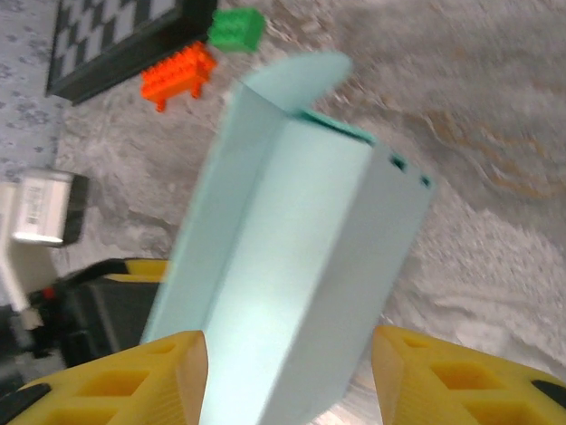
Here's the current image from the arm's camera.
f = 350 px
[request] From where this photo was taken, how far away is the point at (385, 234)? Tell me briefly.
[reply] Approximately 0.169 metres.
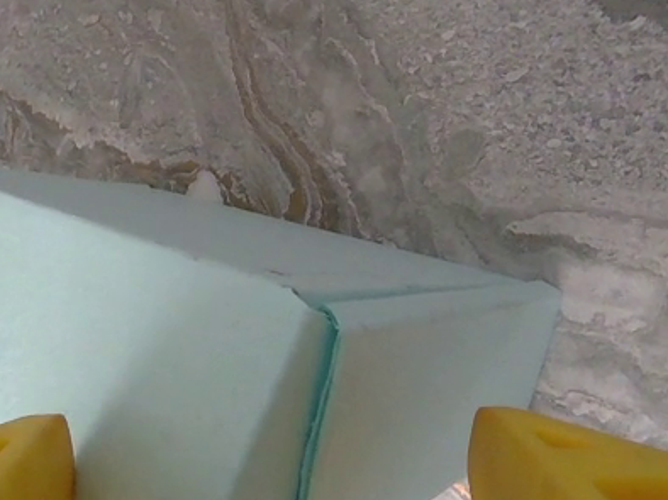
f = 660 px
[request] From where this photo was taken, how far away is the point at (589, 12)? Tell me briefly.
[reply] Approximately 0.164 metres.
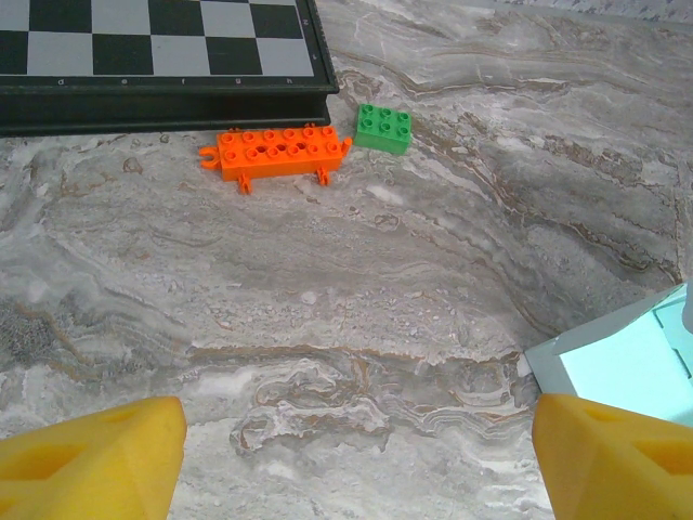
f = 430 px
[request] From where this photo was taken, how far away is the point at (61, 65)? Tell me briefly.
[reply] Approximately 0.295 metres.
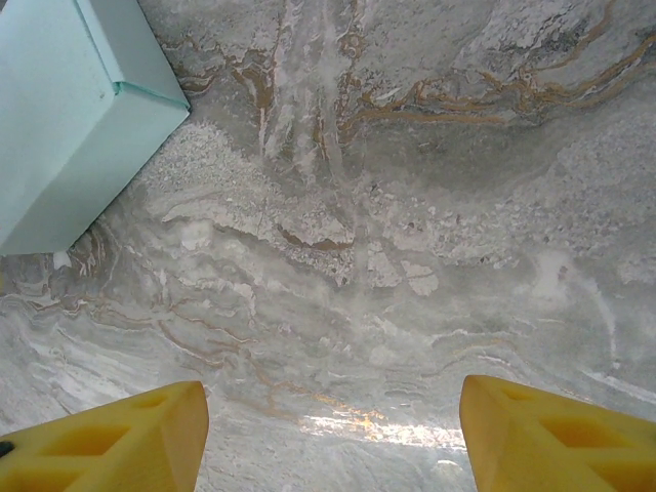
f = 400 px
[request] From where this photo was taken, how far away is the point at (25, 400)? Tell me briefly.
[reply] Approximately 0.318 metres.
